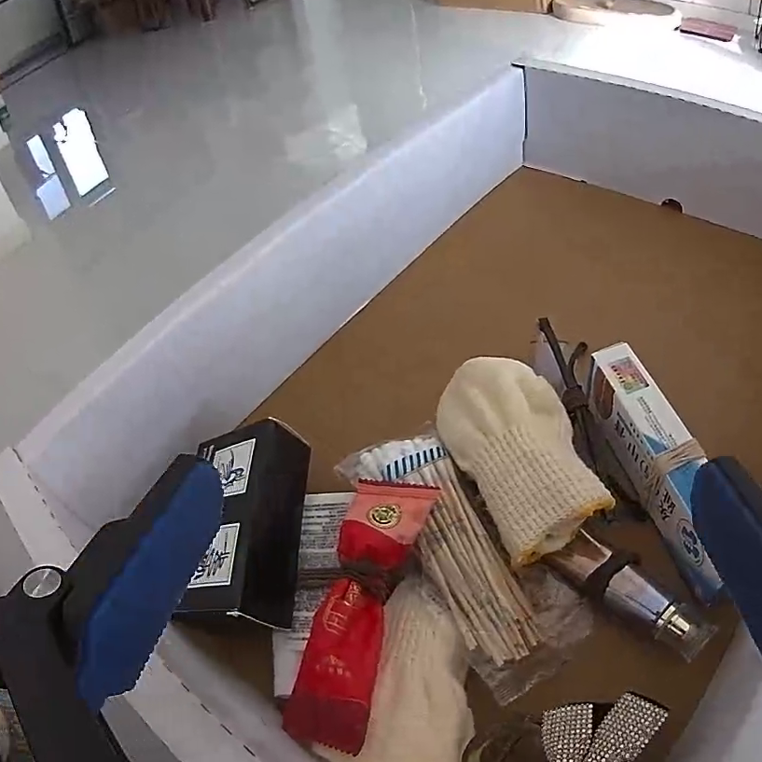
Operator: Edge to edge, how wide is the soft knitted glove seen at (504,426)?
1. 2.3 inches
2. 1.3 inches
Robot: 1. 2.3 inches
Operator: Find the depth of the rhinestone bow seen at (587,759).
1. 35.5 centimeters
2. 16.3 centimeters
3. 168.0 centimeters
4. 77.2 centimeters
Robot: 2. 16.3 centimeters
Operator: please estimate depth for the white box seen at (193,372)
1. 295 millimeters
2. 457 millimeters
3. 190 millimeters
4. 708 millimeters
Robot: 1. 295 millimeters
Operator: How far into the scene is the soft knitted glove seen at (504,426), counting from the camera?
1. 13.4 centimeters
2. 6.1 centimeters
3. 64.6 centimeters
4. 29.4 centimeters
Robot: 4. 29.4 centimeters
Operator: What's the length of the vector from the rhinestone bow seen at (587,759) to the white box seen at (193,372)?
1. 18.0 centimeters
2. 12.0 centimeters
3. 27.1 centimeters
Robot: 3. 27.1 centimeters
